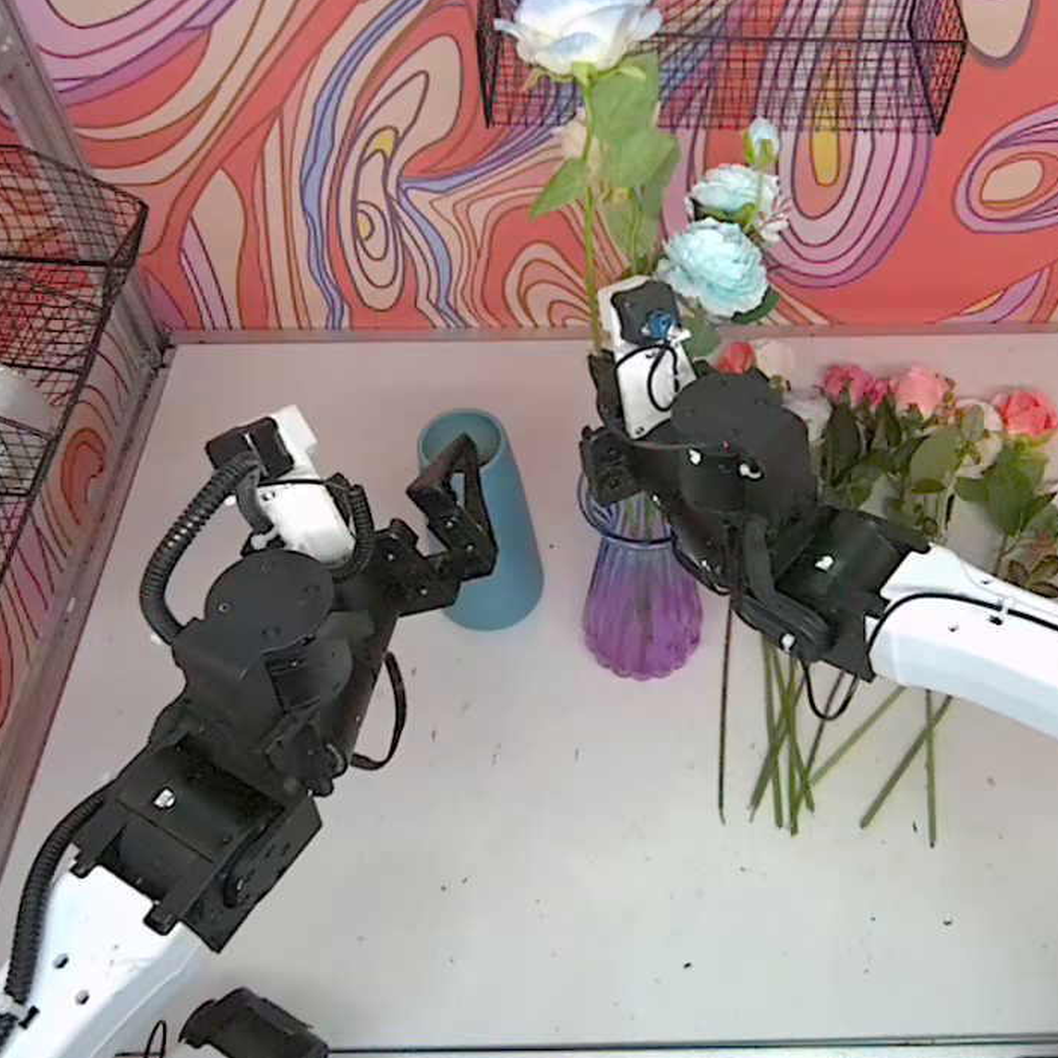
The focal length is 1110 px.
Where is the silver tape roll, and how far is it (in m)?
(12, 393), 0.749 m
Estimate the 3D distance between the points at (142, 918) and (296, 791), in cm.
8.0
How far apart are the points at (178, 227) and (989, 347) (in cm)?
89.8
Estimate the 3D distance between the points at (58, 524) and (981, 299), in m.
1.012
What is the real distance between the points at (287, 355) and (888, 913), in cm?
85.1
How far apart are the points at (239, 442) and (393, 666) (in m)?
0.168
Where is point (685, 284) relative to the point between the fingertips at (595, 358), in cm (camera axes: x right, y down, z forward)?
6.2, -5.0, -1.3
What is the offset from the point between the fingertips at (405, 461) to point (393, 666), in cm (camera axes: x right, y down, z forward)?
0.3, 11.9, -4.7
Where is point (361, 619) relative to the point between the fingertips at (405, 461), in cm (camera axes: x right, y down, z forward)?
-0.1, 8.2, -11.0
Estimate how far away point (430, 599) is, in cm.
62.2
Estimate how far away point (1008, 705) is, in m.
0.541
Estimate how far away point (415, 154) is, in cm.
110.7
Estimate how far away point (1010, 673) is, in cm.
52.7
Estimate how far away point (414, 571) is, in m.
0.606
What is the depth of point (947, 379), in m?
1.138
